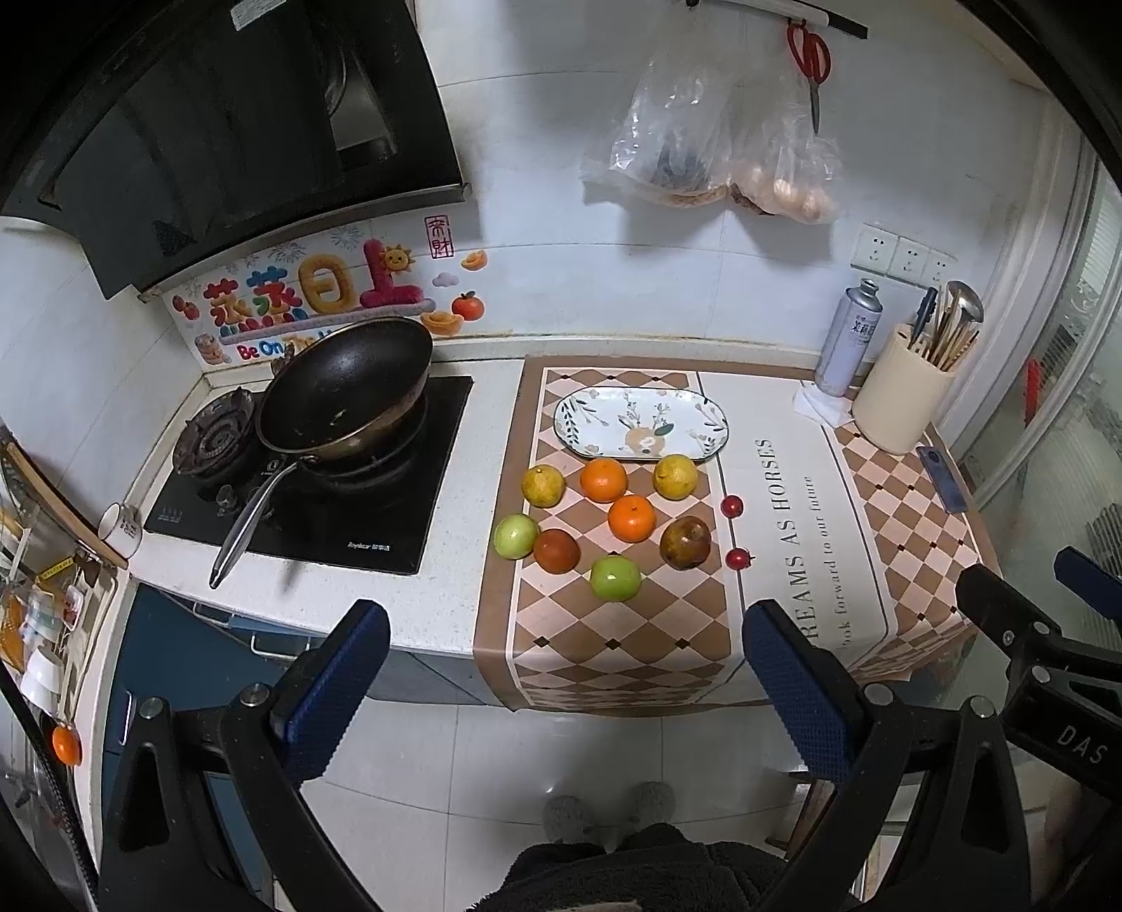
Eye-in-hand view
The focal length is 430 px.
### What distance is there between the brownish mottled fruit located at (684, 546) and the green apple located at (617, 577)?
About 90 mm

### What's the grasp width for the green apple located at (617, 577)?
About 60 mm

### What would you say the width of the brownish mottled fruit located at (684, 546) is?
About 67 mm

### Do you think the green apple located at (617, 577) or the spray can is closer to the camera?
The green apple

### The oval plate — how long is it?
About 277 mm

